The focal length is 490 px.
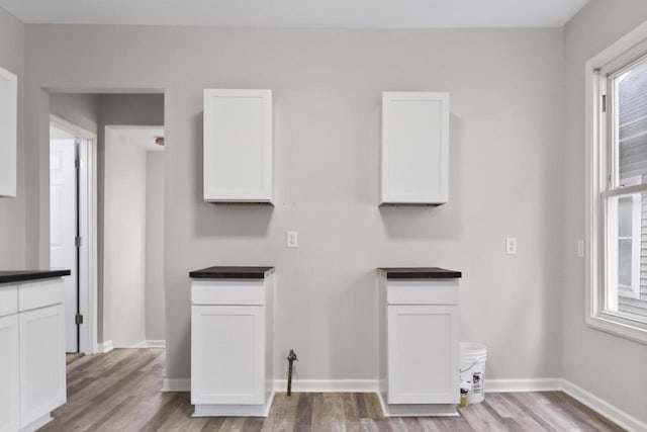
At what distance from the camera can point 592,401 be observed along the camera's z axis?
3.04 m

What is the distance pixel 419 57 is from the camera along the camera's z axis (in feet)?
11.5

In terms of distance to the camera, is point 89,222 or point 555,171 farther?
point 89,222

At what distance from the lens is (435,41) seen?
138 inches

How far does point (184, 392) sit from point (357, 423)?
1.28 metres

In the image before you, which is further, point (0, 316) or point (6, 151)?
point (6, 151)

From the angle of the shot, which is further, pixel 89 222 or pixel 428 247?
pixel 89 222

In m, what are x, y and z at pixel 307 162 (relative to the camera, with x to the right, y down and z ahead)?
(-0.11, -0.38, 3.48)

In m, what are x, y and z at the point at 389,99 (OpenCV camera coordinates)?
(0.43, -0.76, 3.22)

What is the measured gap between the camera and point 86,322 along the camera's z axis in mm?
4371

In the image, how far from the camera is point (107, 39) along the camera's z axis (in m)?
3.46

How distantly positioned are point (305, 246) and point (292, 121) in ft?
2.89

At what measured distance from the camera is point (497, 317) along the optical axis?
137 inches

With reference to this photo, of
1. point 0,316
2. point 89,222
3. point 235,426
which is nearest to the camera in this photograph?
point 0,316

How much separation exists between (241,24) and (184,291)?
6.25ft

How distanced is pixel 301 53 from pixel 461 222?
5.40 ft

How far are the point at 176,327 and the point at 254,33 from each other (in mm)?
2131

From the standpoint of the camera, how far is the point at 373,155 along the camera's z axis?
3.47 m

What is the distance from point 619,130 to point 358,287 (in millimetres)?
1908

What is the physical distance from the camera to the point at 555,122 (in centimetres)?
351

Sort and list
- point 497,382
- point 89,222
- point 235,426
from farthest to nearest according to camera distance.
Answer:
1. point 89,222
2. point 497,382
3. point 235,426

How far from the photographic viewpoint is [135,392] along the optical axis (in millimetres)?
3381

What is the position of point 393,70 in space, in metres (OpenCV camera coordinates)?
(0.50, -1.03, 3.50)
